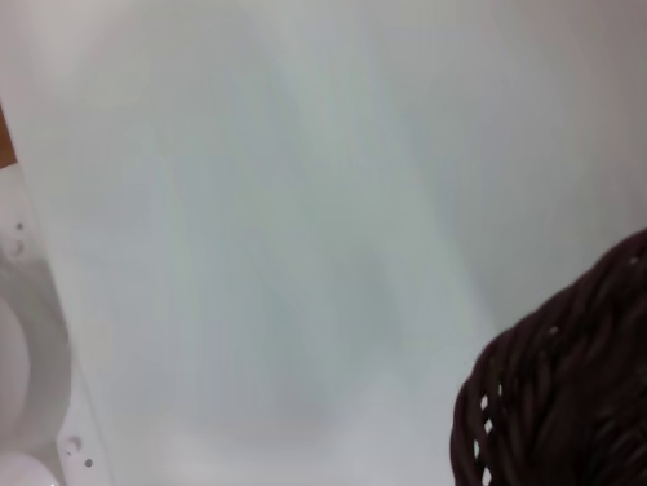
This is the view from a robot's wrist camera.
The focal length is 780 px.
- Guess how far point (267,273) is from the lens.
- 28.9 centimetres
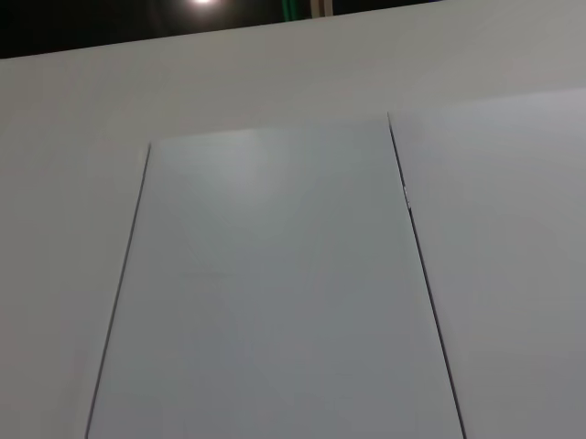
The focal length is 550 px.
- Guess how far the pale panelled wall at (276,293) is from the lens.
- 70.5 centimetres
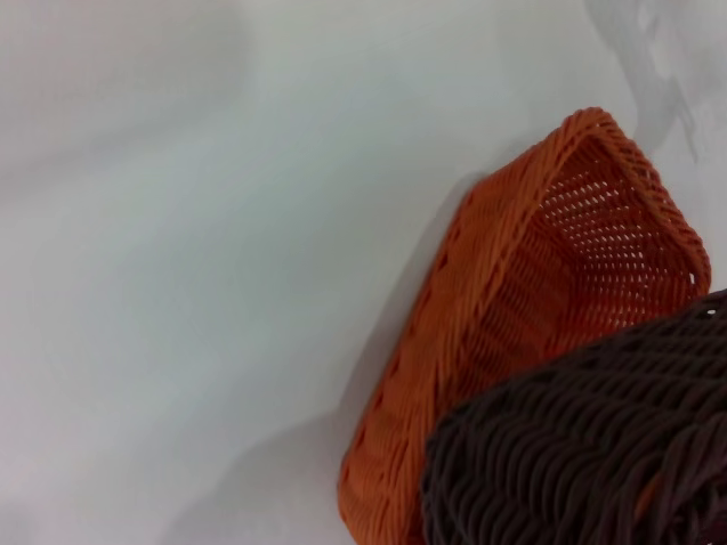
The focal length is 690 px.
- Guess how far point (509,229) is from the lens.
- 35.3 centimetres
